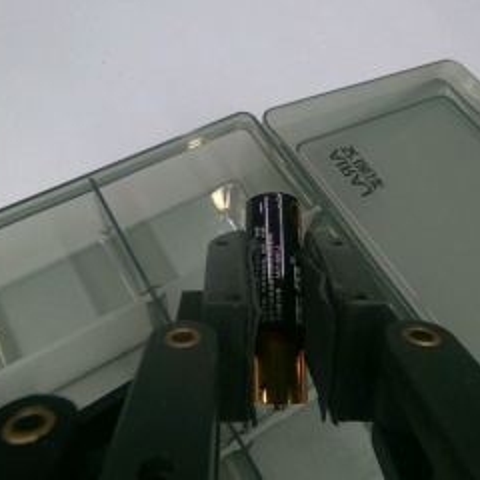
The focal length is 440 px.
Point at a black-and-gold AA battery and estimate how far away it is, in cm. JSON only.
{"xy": [275, 231], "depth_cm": 10.5}
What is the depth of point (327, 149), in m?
0.21
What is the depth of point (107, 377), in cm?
15.7
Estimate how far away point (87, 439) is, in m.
0.06
